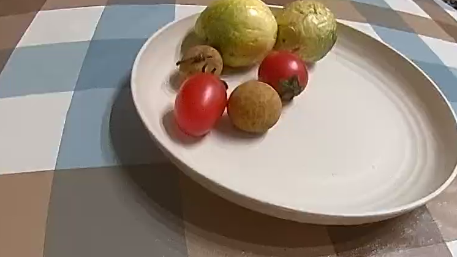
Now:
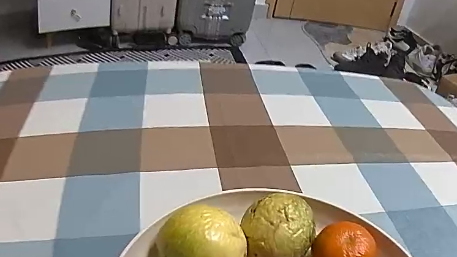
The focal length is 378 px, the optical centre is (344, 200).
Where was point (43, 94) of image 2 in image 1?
out of view
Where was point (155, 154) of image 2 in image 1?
out of view
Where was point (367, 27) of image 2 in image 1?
out of view
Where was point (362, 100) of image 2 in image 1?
out of view
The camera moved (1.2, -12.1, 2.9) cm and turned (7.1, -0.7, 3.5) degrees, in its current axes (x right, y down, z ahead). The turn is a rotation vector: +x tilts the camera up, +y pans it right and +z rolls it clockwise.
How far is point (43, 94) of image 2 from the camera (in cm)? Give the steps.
Match in image 1: out of view, so can't triangulate
Depth by eye ≈ 35.1 cm
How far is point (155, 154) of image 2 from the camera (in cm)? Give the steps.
Match in image 1: out of view, so can't triangulate
Depth by eye ≈ 33.7 cm
